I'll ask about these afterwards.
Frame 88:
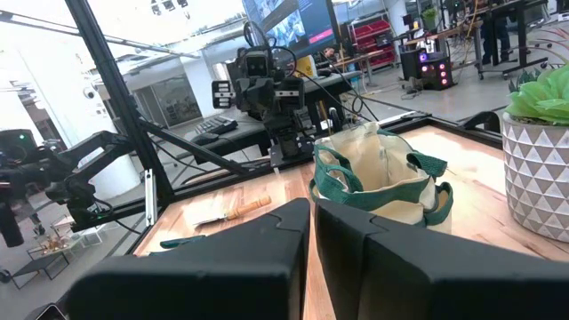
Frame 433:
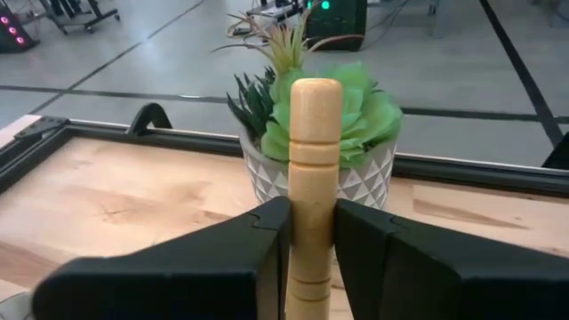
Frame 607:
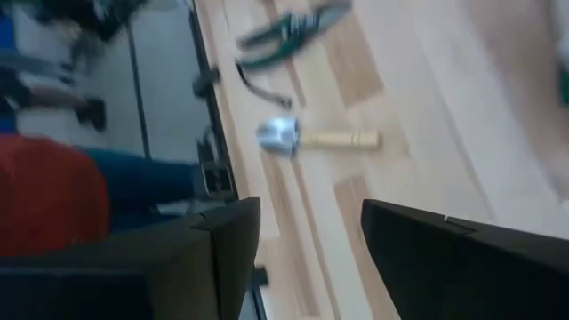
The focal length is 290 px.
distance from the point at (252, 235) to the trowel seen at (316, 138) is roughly 0.25 meters
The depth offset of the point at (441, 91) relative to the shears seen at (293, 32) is -0.09 meters.
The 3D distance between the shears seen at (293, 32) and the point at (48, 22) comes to 0.54 meters.
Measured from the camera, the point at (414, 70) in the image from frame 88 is 4.89 meters away.
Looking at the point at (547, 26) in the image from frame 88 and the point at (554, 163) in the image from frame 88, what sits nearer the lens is the point at (554, 163) in the image from frame 88.
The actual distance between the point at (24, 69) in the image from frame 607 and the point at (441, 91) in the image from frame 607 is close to 3.46 meters.
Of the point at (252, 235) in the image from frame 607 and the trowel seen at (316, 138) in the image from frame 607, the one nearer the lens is the point at (252, 235) in the image from frame 607.
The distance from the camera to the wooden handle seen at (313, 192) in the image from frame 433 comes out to 0.09 meters.
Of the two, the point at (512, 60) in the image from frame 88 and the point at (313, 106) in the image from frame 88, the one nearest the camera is the point at (313, 106) in the image from frame 88.
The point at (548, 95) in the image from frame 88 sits 0.27 meters from the camera.
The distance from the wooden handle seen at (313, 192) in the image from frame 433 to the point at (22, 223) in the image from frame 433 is 0.45 meters.
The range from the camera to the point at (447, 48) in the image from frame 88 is 4.74 meters.
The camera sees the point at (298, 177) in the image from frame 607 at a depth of 0.35 meters.
